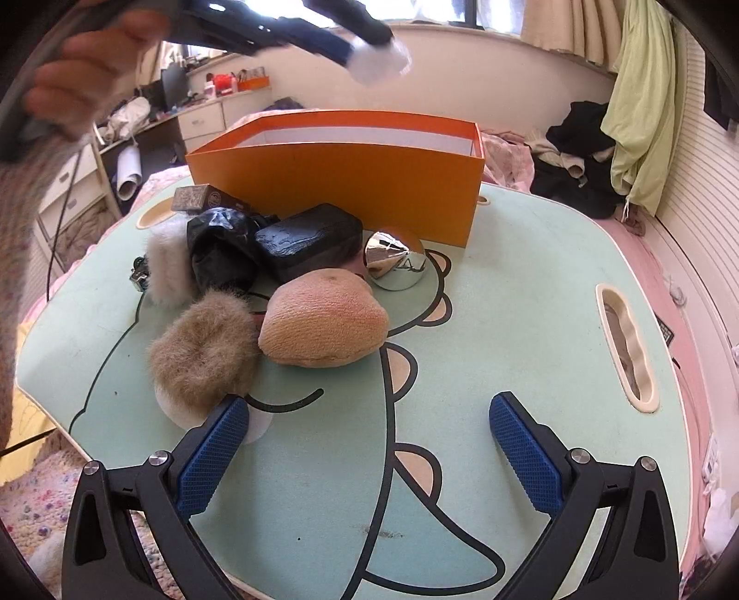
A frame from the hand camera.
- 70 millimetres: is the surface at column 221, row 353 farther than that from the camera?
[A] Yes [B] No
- A
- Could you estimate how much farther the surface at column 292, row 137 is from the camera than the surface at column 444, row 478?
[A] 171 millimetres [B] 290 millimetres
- A
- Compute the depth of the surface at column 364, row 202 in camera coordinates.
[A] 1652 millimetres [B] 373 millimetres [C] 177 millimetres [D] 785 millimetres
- C
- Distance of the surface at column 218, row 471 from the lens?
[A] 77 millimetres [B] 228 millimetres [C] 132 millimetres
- A
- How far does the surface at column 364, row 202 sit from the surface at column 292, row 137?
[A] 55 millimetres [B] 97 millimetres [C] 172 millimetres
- C
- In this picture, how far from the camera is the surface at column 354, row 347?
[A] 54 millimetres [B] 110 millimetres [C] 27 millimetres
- B
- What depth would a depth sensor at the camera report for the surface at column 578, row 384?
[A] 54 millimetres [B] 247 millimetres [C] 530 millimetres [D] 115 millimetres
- D
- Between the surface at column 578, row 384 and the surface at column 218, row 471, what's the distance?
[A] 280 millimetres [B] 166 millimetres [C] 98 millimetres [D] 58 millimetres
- B
